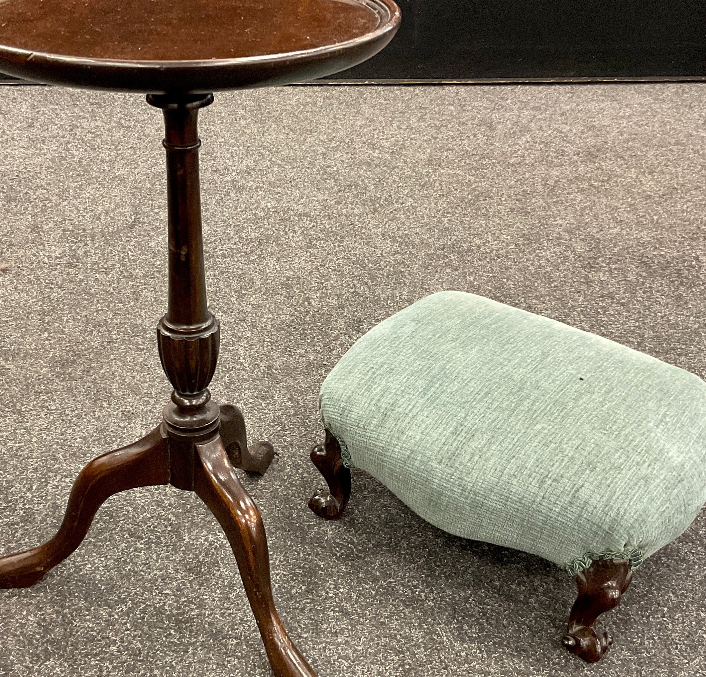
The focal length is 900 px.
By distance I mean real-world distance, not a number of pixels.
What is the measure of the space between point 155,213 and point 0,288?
516 mm

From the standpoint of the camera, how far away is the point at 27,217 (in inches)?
95.9

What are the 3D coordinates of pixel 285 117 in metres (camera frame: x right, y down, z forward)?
(-0.24, -0.77, 3.13)

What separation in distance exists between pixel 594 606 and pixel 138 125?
2334 millimetres

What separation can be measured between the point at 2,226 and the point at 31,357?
656 millimetres

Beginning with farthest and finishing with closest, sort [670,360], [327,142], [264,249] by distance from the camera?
1. [327,142]
2. [264,249]
3. [670,360]

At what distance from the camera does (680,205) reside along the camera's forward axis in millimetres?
2629

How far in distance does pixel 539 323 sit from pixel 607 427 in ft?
0.90

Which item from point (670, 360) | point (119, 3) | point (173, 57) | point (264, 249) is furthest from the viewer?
point (264, 249)

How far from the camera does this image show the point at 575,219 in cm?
254

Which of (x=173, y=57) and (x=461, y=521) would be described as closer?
(x=173, y=57)

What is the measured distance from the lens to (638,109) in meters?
3.31

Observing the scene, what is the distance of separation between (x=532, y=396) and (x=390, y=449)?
0.72ft

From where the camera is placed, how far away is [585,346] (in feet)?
4.67

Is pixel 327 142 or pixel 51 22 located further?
pixel 327 142

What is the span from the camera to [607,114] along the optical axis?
10.7ft

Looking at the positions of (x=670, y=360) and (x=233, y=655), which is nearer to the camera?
(x=233, y=655)

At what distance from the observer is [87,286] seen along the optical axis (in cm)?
214

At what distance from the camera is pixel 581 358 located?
139 centimetres

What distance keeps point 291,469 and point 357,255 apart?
84 cm

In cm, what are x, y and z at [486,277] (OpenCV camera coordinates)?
(33, -15, 226)

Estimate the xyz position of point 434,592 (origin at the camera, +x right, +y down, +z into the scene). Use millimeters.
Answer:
(125, 389, 1384)

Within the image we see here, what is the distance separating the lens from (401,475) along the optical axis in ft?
4.33
